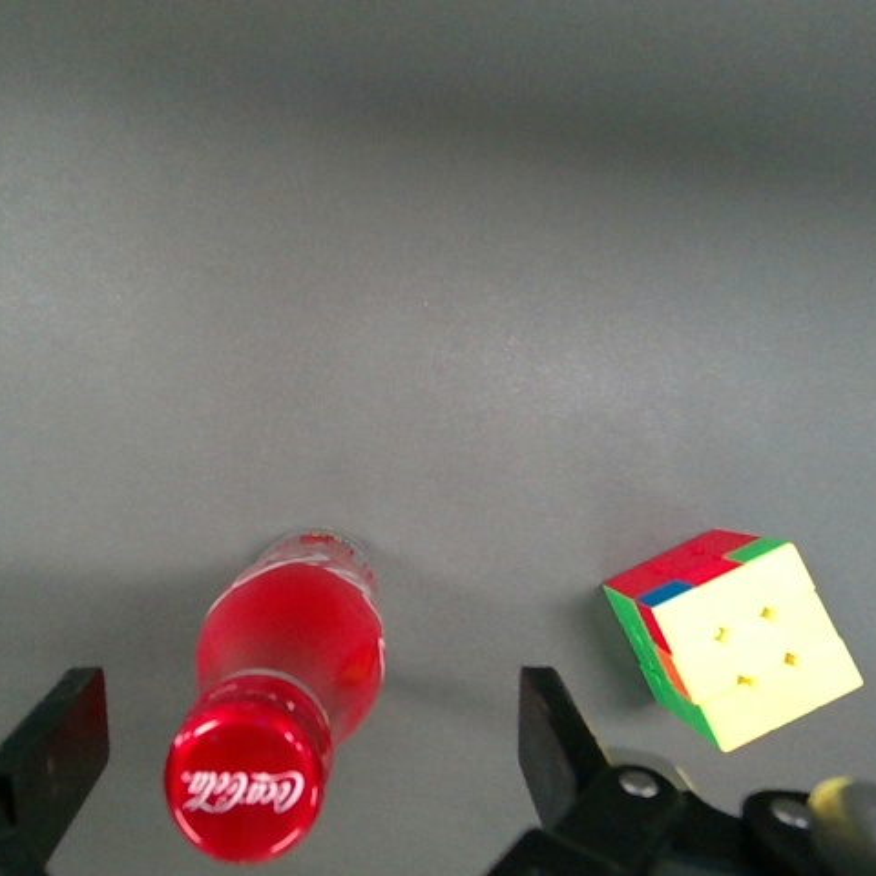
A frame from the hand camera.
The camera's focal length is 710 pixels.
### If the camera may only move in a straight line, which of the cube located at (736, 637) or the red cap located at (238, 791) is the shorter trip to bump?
The red cap.

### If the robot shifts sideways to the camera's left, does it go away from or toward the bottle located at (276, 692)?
Toward.

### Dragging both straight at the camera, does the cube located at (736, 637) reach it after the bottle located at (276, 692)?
Yes.

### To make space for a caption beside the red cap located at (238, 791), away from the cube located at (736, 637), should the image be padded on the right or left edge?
Left.

